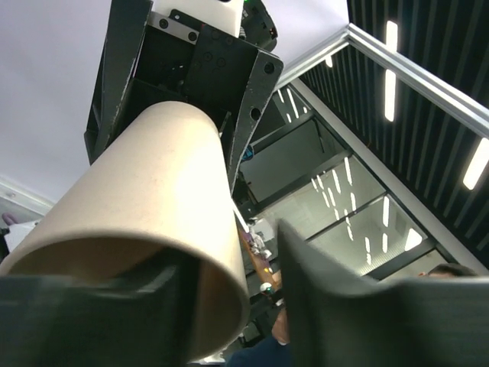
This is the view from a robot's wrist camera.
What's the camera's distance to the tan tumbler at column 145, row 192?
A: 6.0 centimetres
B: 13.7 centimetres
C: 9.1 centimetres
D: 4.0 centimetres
C: 9.1 centimetres
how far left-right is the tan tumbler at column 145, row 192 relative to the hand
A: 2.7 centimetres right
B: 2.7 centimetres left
B: 2.7 centimetres left
